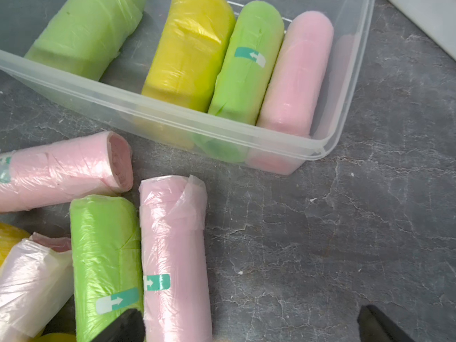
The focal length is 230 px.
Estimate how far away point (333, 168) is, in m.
0.239
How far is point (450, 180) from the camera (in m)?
0.236
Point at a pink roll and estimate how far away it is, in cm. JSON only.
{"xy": [41, 176], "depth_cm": 18.8}
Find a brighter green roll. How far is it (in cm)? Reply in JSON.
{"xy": [104, 216], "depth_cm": 18.1}
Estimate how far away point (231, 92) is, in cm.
19.9
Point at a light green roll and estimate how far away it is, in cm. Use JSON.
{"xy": [83, 37], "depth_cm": 21.7}
